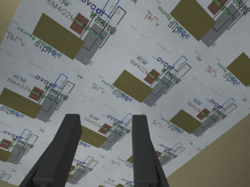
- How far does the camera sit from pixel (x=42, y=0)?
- Around 110 millimeters.
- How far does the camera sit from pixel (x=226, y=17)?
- Around 125 millimeters.
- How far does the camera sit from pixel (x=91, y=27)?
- Around 121 millimeters.
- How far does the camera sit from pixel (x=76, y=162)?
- Around 187 millimeters.
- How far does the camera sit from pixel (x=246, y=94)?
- Around 161 millimeters.
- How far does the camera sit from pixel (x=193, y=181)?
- Around 224 millimeters.
